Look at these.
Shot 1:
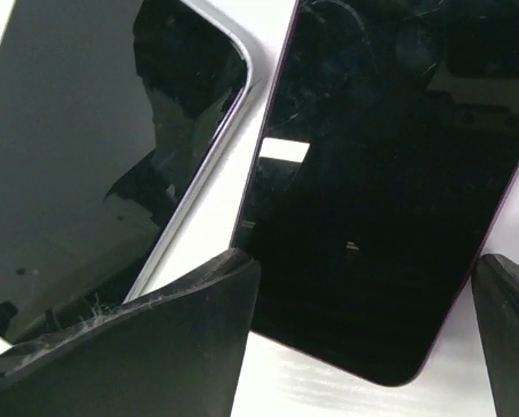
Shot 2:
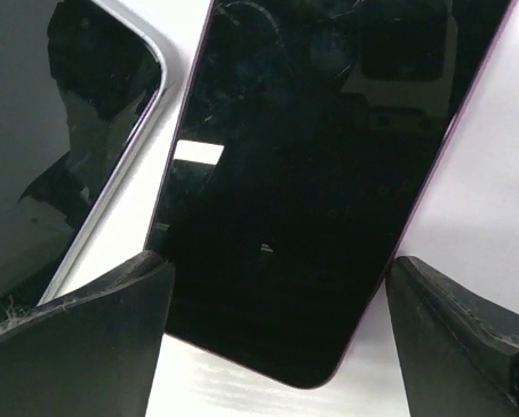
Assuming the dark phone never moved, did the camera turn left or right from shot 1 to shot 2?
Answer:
right
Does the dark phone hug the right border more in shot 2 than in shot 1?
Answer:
no
